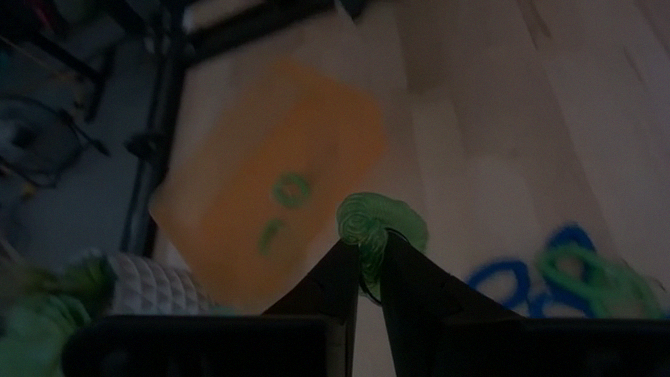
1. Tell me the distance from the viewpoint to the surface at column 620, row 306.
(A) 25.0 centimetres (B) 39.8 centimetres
(A)
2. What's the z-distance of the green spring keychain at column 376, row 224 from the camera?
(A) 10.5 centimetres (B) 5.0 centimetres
(A)
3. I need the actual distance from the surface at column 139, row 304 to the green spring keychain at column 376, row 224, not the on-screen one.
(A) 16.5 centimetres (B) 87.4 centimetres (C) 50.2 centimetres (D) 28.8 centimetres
(D)
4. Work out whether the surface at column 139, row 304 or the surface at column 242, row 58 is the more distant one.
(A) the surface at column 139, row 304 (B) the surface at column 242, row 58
(B)
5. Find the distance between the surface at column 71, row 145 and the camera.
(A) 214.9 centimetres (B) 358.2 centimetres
(A)
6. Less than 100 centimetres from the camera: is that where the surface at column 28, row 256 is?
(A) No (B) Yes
(A)
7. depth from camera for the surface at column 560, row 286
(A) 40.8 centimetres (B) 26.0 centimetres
(B)
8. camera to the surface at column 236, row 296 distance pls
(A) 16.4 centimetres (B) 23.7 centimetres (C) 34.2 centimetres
(C)
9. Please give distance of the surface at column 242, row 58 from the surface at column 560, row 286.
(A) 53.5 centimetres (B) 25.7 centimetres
(A)
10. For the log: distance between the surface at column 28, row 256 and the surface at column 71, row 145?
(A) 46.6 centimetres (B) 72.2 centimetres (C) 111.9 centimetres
(B)
